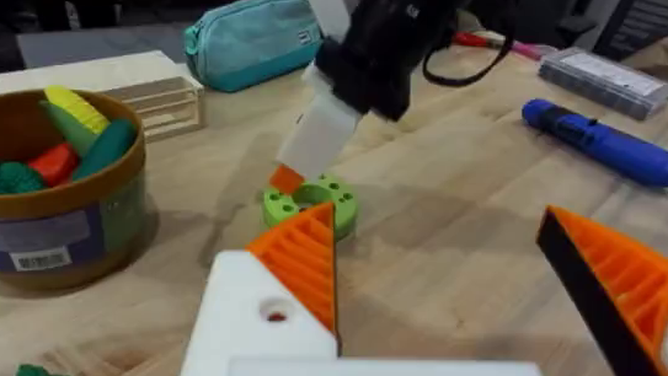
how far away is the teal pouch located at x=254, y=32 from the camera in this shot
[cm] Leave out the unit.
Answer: 60.9
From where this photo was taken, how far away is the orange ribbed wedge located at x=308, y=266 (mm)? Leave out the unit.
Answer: 132
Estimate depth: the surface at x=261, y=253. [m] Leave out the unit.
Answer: 0.134
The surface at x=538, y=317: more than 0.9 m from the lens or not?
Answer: No.
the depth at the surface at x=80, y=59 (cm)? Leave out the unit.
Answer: 126.7
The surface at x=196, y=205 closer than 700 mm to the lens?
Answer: Yes.
